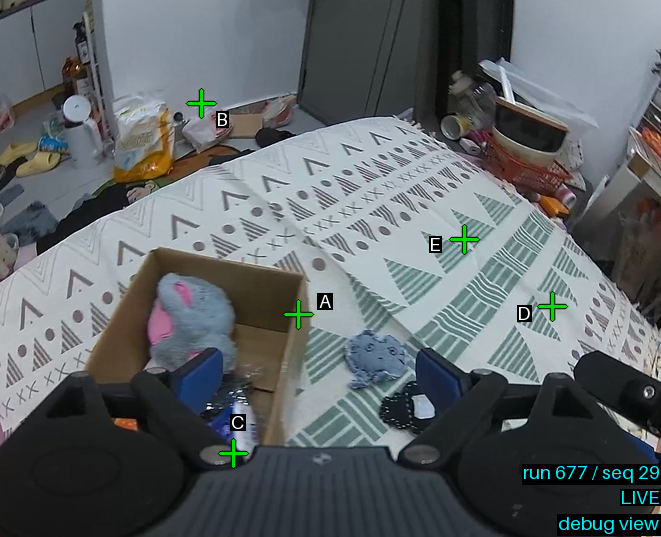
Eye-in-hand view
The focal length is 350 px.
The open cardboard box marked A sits 26.2 cm from the camera.
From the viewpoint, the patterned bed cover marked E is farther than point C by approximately 41.9 cm.
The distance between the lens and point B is 124.9 cm.
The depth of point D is 40.7 cm.
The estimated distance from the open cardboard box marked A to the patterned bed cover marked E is 31.8 cm.
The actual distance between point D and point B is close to 139.2 cm.
